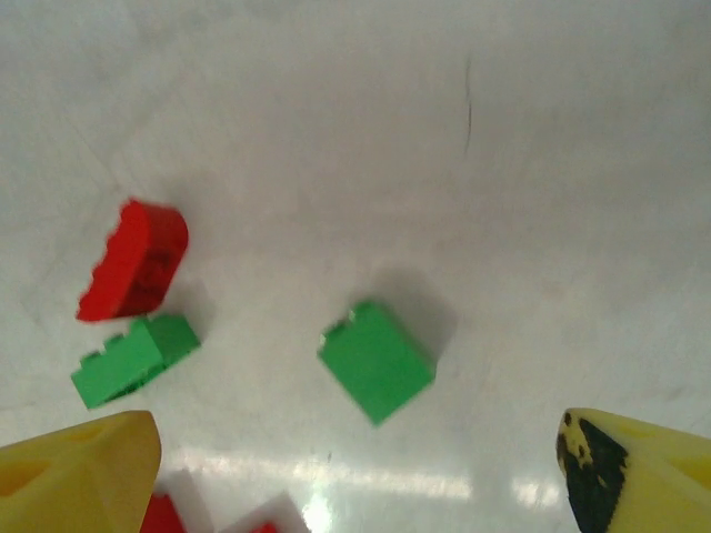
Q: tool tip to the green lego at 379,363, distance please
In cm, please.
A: Approx. 8.0 cm.
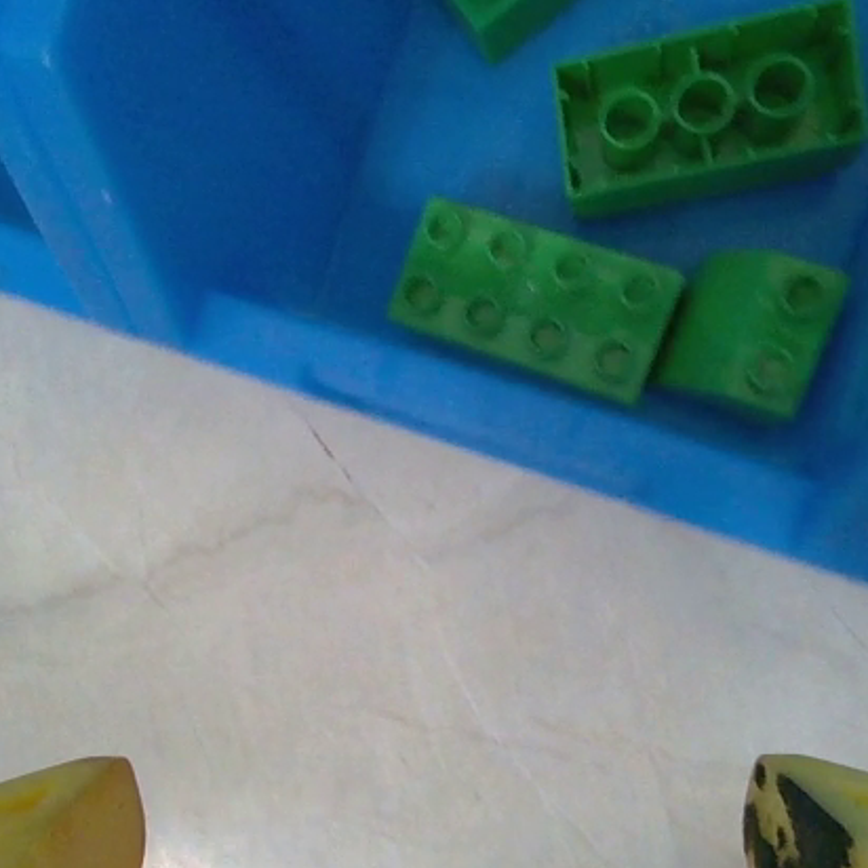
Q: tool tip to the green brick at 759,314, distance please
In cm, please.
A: Approx. 12.8 cm.
